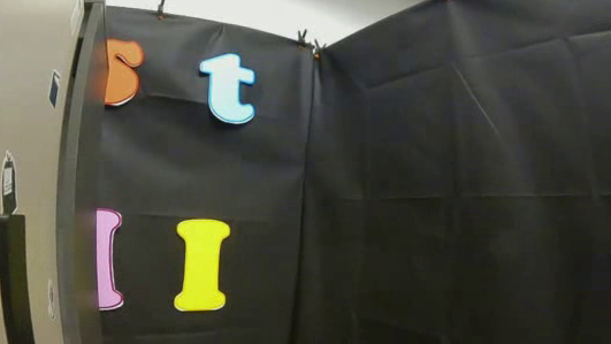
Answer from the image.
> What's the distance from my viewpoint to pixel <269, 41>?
The camera is 115.0cm from pixel <269, 41>.
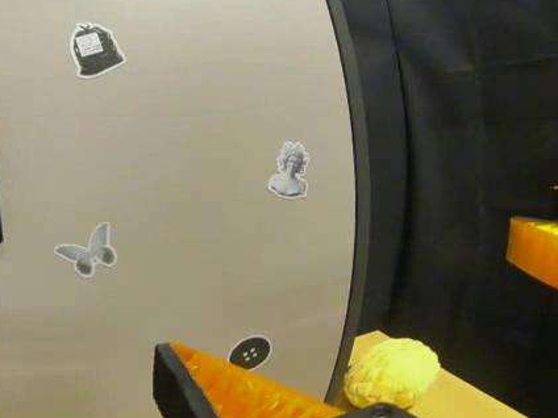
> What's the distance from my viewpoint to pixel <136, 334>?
The camera is 34.2cm from pixel <136, 334>.
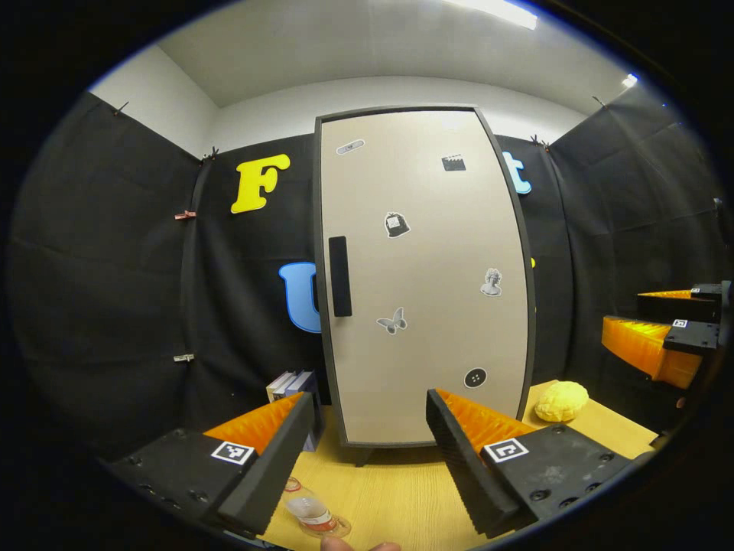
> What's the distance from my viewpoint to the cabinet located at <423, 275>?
The camera is 39.9cm from the cabinet located at <423, 275>.
